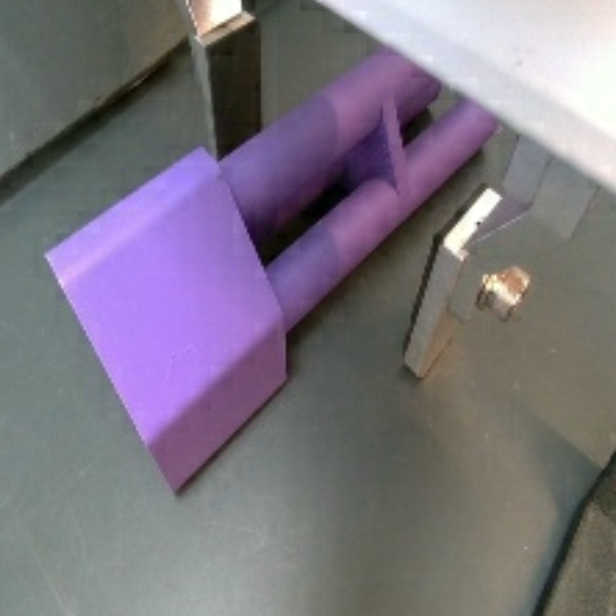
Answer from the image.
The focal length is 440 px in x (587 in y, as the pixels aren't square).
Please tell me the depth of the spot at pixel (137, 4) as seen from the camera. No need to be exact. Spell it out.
eight inches
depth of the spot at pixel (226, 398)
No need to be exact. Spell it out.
four inches
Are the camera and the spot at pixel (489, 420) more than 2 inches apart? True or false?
true
